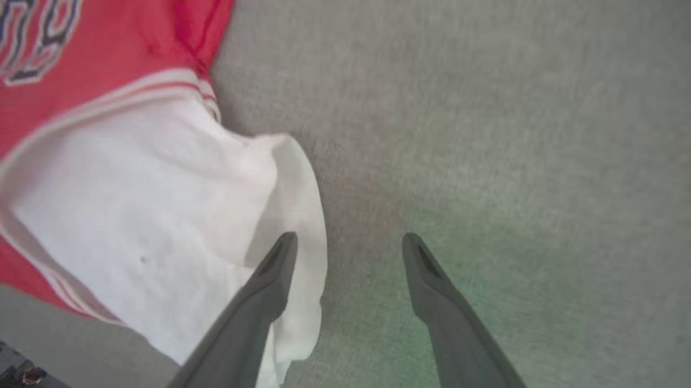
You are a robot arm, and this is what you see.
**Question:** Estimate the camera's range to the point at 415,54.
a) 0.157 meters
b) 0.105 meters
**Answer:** b) 0.105 meters

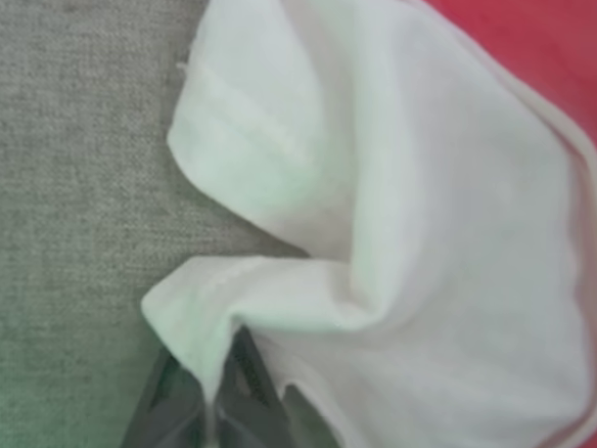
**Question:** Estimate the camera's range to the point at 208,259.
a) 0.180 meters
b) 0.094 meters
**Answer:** b) 0.094 meters

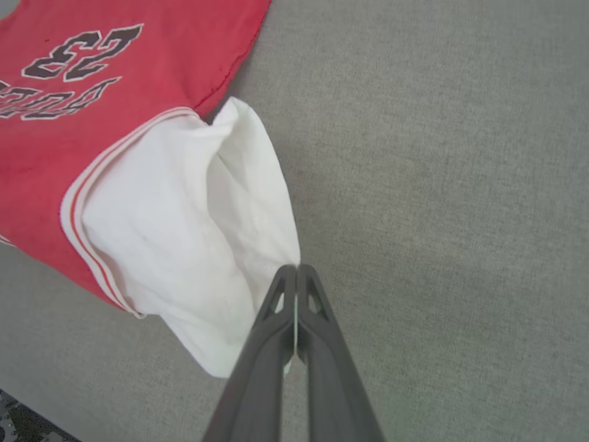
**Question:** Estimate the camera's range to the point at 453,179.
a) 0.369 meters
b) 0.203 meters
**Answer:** b) 0.203 meters

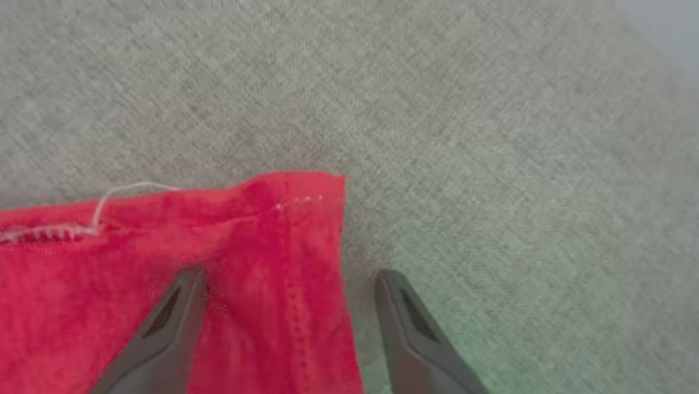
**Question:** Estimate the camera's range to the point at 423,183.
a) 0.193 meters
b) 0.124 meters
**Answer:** b) 0.124 meters

